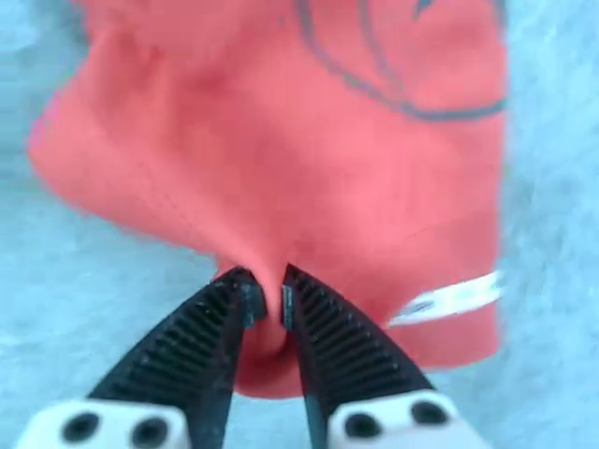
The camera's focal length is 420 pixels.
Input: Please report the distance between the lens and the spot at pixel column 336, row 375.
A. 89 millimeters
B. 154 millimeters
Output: A
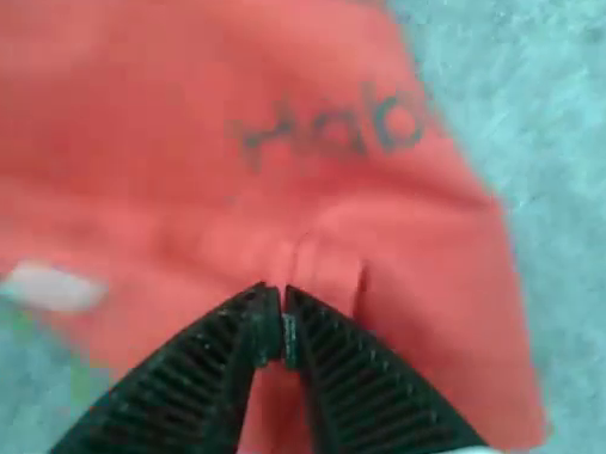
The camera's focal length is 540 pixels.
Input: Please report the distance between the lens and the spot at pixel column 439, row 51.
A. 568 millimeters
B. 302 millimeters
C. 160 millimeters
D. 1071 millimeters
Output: C
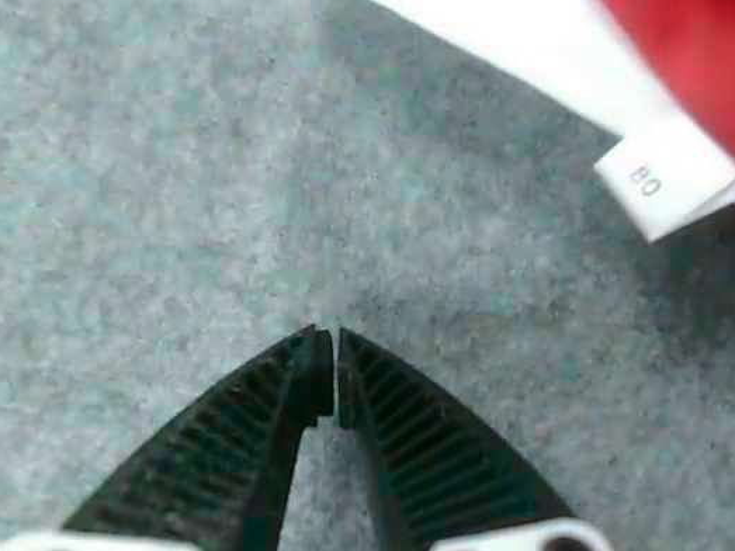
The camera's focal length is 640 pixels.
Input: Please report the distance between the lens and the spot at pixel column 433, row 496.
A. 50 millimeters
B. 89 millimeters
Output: B
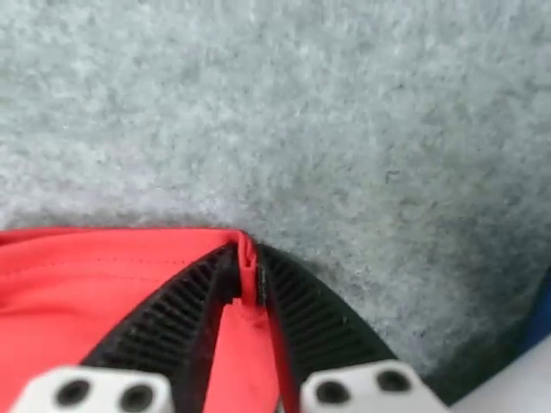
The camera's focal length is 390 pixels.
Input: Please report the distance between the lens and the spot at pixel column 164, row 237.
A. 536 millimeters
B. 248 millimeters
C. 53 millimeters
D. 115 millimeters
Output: D
